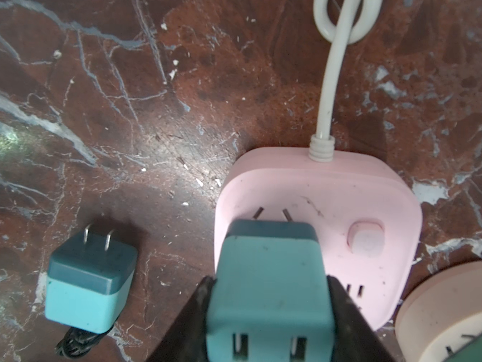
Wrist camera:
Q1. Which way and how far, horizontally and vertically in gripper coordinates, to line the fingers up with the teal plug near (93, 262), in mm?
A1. In the gripper frame, pointing the fingers straight at the teal plug near (93, 262) calls for a shift of 100 mm left and 31 mm down.

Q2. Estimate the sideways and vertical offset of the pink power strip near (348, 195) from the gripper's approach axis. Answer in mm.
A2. The sideways and vertical offset from the gripper's axis to the pink power strip near (348, 195) is 38 mm right and 22 mm up.

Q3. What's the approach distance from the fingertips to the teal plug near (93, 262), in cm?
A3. 3.7 cm in the pointing direction.

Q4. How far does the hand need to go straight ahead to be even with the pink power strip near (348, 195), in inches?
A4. About 1.0 in, forward only.

